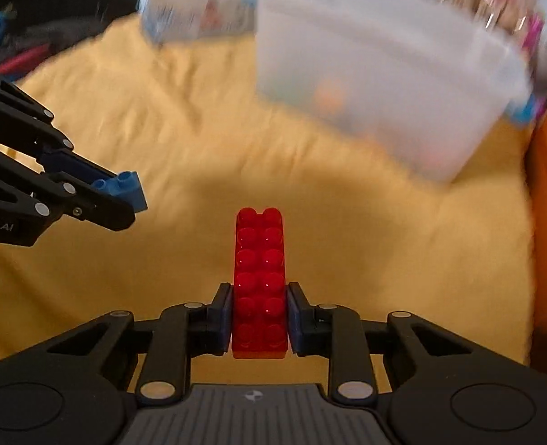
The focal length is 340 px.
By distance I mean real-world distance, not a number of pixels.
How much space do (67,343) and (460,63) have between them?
0.278 metres

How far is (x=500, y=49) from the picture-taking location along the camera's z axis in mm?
285

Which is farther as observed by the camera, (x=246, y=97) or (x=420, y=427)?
(x=246, y=97)

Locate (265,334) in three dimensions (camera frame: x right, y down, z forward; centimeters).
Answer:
(-0.3, 4.0, 11.5)

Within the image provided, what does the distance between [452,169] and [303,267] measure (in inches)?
7.24

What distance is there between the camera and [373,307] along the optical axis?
0.715 ft

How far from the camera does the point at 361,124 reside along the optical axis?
31.8cm

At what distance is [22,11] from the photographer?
639 mm

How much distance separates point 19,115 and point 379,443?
7.86 inches

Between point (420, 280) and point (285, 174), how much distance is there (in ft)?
0.457

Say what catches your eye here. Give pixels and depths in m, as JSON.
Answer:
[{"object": "long red plastic studded brick", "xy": [261, 279], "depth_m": 0.129}]

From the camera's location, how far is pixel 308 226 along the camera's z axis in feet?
0.830

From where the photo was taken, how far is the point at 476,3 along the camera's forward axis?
1.309 feet

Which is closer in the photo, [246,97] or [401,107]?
[401,107]

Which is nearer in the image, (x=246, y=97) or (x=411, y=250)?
(x=411, y=250)

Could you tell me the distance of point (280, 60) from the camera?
1.032 ft

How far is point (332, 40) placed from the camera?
10.41 inches

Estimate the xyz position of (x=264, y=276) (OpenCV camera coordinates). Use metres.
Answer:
(-0.003, 0.021, 0.129)
